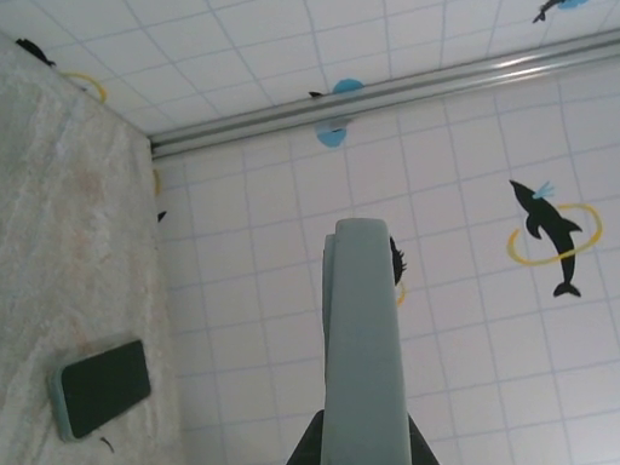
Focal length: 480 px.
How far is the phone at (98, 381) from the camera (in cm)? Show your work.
Physical size ≈ 6.7 cm
Edges: (90, 358), (111, 418)
Size in the image = √((111 - 90)² + (418 - 358)²) = 64 px
Distance = focal length × physical size / size in the image = 480 × 6.7 / 64 = 50.2 cm
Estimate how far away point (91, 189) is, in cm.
54.3
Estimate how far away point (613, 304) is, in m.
0.665
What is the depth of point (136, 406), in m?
0.540
